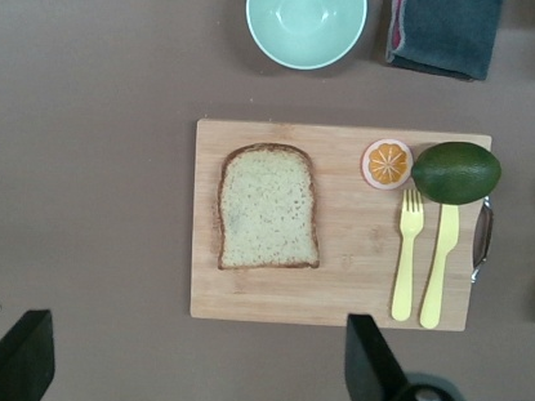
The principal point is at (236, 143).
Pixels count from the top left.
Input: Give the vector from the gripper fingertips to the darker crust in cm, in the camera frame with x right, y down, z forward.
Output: [5.1, -5.6, 39.6]
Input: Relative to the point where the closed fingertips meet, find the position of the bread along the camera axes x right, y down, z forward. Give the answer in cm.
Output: [4.4, -1.2, 40.3]
